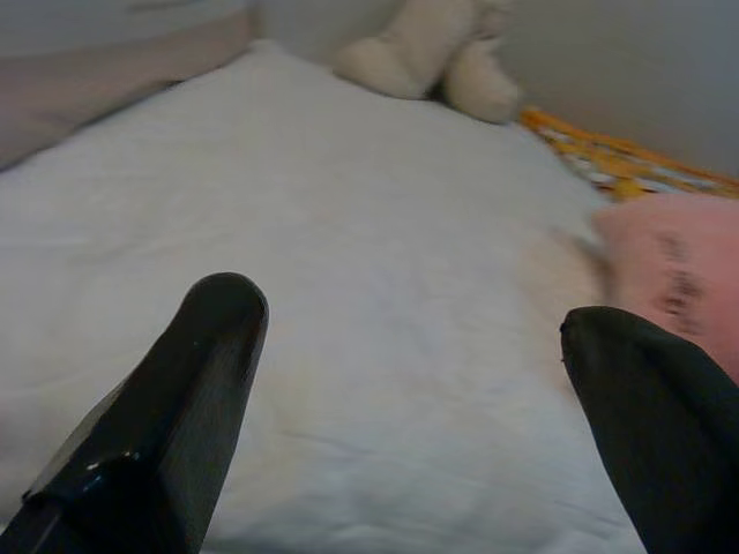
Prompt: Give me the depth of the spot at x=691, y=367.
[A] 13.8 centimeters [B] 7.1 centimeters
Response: [B] 7.1 centimeters

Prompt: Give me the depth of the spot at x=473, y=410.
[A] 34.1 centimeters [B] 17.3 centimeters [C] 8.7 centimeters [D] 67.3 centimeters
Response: [A] 34.1 centimeters

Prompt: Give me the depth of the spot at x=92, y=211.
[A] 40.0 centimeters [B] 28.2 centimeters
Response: [A] 40.0 centimeters

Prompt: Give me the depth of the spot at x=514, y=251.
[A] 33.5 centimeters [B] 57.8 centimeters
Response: [B] 57.8 centimeters

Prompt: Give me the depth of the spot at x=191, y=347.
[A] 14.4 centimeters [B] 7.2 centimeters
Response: [B] 7.2 centimeters

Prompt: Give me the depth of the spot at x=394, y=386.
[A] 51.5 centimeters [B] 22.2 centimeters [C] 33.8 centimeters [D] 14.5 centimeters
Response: [C] 33.8 centimeters

